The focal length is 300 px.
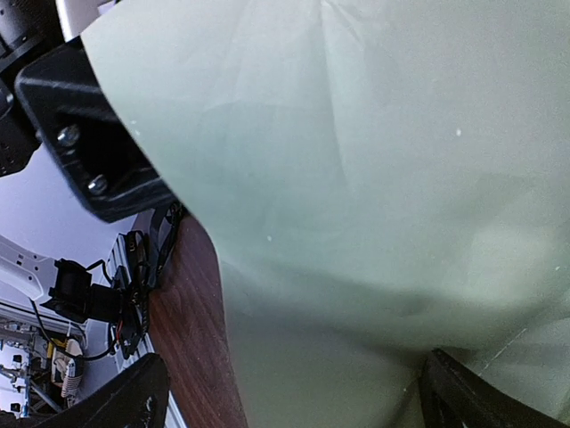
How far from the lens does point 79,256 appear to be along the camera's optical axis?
0.58 metres

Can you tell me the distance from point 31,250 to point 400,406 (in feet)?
2.41

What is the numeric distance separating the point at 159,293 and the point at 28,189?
0.39 metres

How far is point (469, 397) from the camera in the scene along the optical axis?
0.06 meters

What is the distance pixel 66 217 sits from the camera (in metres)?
0.54

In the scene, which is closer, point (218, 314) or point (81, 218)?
point (218, 314)

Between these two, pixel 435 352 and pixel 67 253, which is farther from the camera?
pixel 67 253

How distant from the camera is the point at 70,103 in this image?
67mm

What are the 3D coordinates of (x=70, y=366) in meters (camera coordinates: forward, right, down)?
(0.506, -0.504, 0.354)

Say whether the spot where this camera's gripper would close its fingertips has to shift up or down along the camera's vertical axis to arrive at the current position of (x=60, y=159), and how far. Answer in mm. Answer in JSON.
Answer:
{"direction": "up", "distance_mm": 72}

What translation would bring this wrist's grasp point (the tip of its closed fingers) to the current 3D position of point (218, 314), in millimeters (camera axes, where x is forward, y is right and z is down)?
(199, -74, 49)

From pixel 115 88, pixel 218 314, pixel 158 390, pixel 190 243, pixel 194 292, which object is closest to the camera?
pixel 115 88

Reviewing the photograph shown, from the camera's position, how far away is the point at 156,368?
90mm

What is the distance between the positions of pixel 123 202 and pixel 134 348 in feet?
1.35

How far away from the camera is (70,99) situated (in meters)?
0.07

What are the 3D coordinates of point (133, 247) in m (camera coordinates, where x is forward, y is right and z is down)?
(0.504, -0.288, 0.065)

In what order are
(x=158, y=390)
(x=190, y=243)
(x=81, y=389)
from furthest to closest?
(x=81, y=389) > (x=190, y=243) > (x=158, y=390)

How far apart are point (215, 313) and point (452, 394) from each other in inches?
10.25

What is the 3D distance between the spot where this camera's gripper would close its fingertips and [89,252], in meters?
0.69

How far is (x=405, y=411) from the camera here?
0.10 meters

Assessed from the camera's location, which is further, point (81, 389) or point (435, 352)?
point (81, 389)

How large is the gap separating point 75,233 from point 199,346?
477mm

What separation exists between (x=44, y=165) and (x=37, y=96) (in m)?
0.59

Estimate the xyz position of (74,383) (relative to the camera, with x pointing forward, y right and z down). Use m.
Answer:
(0.520, -0.522, 0.416)

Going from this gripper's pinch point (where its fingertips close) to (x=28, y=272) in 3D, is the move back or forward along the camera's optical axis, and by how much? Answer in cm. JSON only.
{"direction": "forward", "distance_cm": 21.7}

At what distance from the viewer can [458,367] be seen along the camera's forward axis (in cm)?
7.4

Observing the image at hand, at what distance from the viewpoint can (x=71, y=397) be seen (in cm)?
51.7
